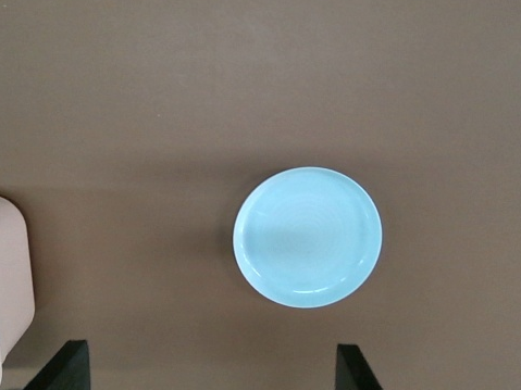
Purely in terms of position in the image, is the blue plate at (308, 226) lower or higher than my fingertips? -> Higher
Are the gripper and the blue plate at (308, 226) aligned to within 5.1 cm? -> No
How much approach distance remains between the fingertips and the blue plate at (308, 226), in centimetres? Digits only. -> 37.7
